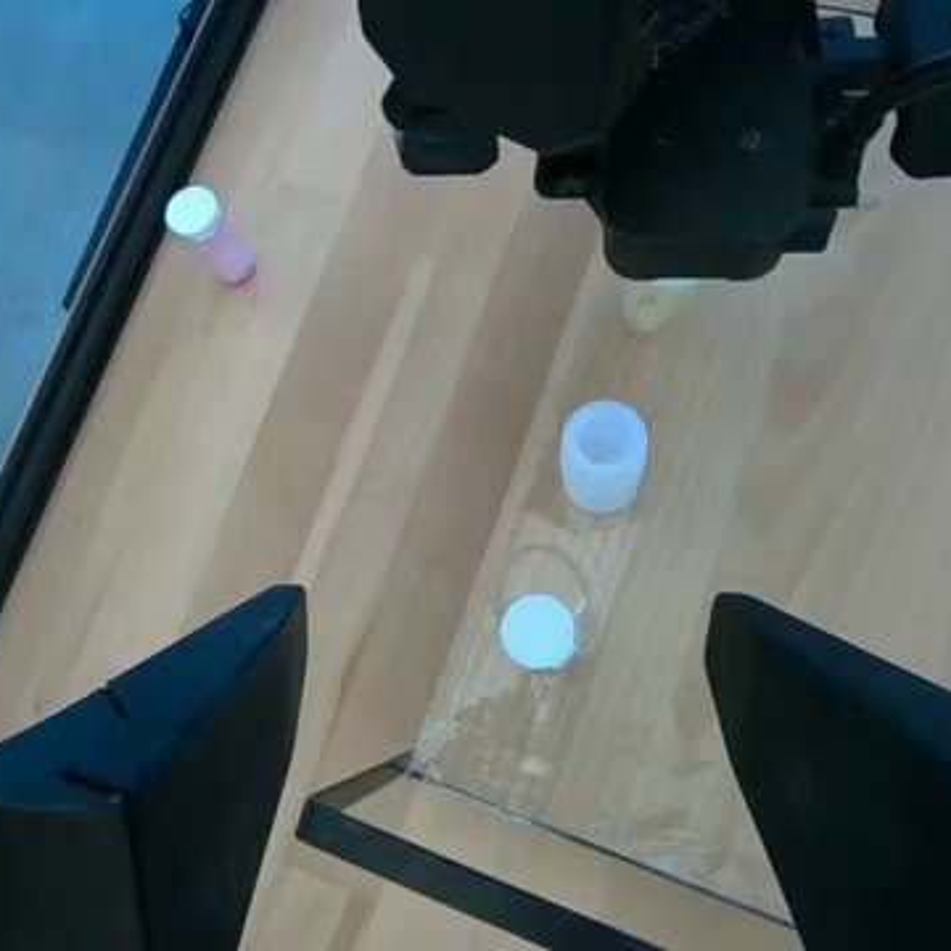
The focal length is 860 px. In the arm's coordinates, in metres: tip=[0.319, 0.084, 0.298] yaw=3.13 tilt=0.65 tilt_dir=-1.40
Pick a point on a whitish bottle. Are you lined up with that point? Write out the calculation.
Whitish bottle: pixel (600, 455)
Going straight down, the gripper lands at: (547, 708)
Error right in the image ≈ 0.024 m
Error up in the image ≈ 0.088 m
Image right, in the arm's axes = (cos(yaw), sin(yaw)) = (cos(3.13), sin(3.13)) = (-1.000, 0.012)
Image up, in the arm's axes = (-sin(yaw), cos(yaw)) = (-0.012, -1.000)
Move = error right · image right + error up · image up = 0.024 · (-1.000, 0.012) + 0.088 · (-0.012, -1.000) = (-0.025, -0.088) m
New position = tip + move = (0.319, 0.084) + (-0.025, -0.088) = (0.294, -0.004) m
Length of the move = √((-0.025)² + (-0.088)²) = 0.091 m
Lined up (within 0.02 m)? 0.091 ≥ 0.02, so no
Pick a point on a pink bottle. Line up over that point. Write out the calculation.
Pink bottle: pixel (210, 236)
Going straight down, the gripper lands at: (547, 708)
Error right in the image ≈ -0.160 m
Error up in the image ≈ 0.229 m
Image right, in the arm's axes = (cos(yaw), sin(yaw)) = (cos(3.13), sin(3.13)) = (-1.000, 0.012)
Image up, in the arm's axes = (-sin(yaw), cos(yaw)) = (-0.012, -1.000)
Move = error right · image right + error up · image up = -0.160 · (-1.000, 0.012) + 0.229 · (-0.012, -1.000) = (0.157, -0.231) m
New position = tip + move = (0.319, 0.084) + (0.157, -0.231) = (0.476, -0.147) m
Length of the move = √(0.157² + (-0.231)²) = 0.279 m
Lined up already (within 0.02 m)? 0.279 ≥ 0.02, so no
